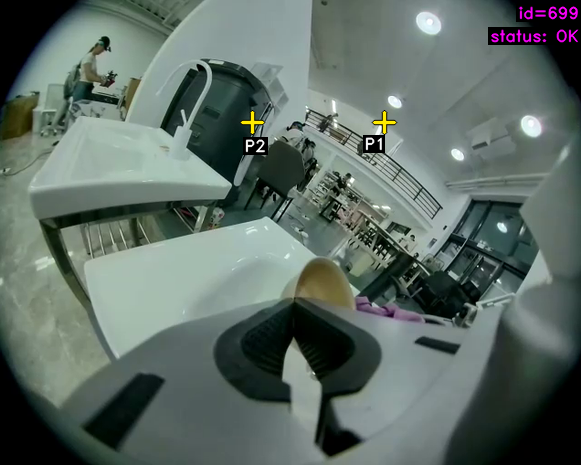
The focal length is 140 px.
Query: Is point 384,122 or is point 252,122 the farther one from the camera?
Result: point 384,122
